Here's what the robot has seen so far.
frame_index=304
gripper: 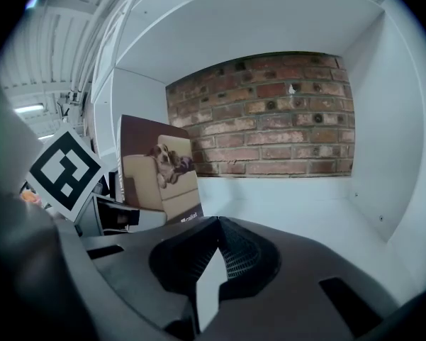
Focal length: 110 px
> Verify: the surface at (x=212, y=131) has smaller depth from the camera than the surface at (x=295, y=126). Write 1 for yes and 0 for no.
0
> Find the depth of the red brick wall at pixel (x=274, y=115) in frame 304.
320 millimetres
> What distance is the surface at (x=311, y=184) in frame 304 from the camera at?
275 millimetres
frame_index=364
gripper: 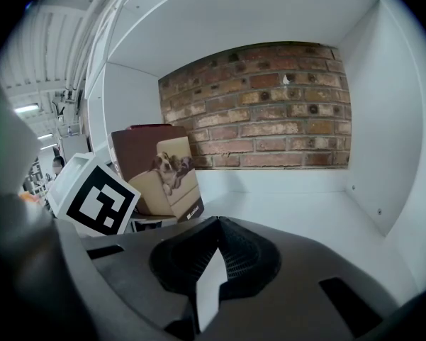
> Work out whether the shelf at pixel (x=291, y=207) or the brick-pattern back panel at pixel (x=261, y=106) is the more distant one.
The brick-pattern back panel
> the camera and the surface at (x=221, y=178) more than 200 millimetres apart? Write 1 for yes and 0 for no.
1
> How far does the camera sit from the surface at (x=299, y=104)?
264 millimetres
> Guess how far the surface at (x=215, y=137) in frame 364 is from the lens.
429 millimetres
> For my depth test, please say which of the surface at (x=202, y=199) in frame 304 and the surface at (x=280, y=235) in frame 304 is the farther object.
The surface at (x=202, y=199) in frame 304
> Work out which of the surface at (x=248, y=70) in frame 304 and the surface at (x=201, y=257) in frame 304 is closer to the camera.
The surface at (x=201, y=257) in frame 304
